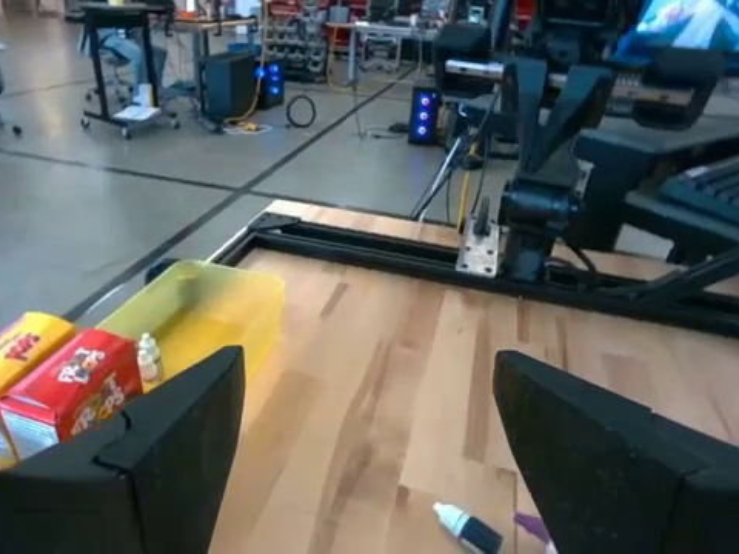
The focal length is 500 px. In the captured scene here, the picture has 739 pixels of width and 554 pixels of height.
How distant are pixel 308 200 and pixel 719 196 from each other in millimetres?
2556

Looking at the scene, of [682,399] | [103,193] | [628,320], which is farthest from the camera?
[103,193]

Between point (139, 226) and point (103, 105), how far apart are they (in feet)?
6.465

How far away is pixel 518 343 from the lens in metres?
0.557

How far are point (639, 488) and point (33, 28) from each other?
24.809 feet

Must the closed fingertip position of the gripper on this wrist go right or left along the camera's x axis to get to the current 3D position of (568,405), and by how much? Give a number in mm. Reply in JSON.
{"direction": "right", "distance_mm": 31}

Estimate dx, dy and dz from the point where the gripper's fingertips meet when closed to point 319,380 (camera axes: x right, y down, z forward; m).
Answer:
(-0.049, 0.079, 0.364)

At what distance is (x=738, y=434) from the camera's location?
467mm

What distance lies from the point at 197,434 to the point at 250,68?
4928mm

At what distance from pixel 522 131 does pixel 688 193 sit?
0.523 m

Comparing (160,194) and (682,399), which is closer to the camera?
(682,399)

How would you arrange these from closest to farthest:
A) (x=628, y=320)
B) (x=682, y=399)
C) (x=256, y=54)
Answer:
1. (x=682, y=399)
2. (x=628, y=320)
3. (x=256, y=54)

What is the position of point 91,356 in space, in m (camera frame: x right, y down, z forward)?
(-0.168, 0.048, 0.286)

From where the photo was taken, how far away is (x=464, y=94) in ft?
1.417

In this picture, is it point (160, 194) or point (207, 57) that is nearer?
point (160, 194)

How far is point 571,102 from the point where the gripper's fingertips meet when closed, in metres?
0.319

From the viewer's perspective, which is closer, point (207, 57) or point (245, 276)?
point (245, 276)

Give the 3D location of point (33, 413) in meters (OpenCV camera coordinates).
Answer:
(-0.181, 0.073, 0.251)

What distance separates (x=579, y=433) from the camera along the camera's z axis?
0.262 feet

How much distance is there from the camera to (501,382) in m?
0.108

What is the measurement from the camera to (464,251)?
2.255ft

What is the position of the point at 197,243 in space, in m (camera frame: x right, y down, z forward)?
(-0.884, -0.170, 2.496)

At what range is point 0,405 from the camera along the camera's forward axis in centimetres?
25.5

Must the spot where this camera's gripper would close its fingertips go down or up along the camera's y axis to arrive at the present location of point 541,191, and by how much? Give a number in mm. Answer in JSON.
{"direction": "up", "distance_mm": 115}

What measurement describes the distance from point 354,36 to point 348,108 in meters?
1.314

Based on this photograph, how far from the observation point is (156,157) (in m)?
3.547

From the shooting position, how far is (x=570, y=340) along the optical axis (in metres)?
0.569
